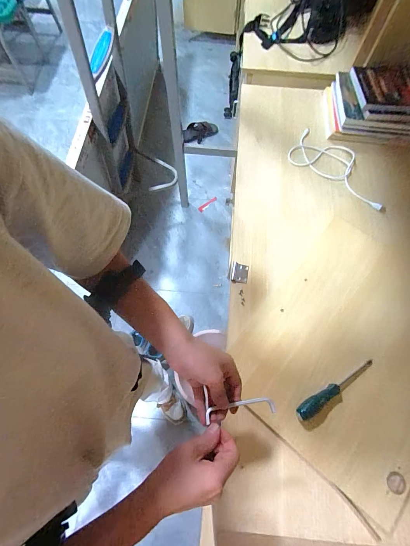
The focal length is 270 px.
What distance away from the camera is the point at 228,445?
0.359 m

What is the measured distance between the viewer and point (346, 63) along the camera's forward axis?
2.938ft

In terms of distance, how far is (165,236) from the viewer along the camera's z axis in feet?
4.943

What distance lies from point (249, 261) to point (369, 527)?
531 mm

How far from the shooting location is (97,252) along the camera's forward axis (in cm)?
32.7

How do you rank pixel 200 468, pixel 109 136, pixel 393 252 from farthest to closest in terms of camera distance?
1. pixel 109 136
2. pixel 393 252
3. pixel 200 468

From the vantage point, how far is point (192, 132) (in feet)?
5.844

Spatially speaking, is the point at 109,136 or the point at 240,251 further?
the point at 109,136

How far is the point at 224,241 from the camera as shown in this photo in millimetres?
1457

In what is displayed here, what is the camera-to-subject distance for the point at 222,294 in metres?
1.375

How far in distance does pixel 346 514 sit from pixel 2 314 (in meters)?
0.618

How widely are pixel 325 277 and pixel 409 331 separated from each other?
0.213m

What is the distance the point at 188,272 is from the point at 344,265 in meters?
0.916

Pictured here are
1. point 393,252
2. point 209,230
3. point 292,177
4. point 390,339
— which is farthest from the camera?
point 209,230

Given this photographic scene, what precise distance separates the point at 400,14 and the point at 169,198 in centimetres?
112.9

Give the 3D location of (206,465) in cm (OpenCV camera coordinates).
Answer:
(0.2, 23.1, 32.5)

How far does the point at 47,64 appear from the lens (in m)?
2.009

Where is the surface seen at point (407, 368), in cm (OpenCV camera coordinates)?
(41.1, 19.4, 55.0)

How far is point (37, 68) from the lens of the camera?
78.14 inches

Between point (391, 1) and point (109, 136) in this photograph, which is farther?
point (109, 136)

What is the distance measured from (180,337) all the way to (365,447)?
422mm

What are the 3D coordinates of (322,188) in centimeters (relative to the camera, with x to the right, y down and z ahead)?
(32.5, -23.4, 74.6)

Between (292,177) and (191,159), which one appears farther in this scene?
(191,159)
